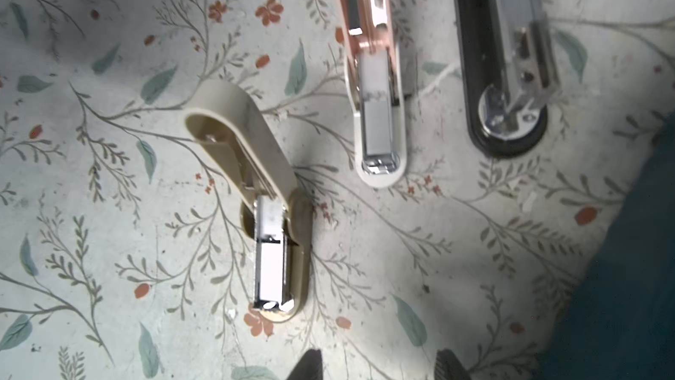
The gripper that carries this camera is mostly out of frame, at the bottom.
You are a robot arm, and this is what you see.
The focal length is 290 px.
In the wrist camera's image, what's the vertical gap between the beige stapler at (270,227) and the gripper's pointing direction? Give it in inches.
Answer: Approximately 0.5 inches up.
Which gripper-frame move puts the fingers right at the long black stapler at (503,64)? Give it in inches.
Answer: Move the gripper 2.1 inches right, 3.2 inches up and 2.8 inches forward.
how far from the pink-and-white stapler at (375,99) are the gripper tips right now
Give it in inches.
Answer: That's about 4.2 inches.
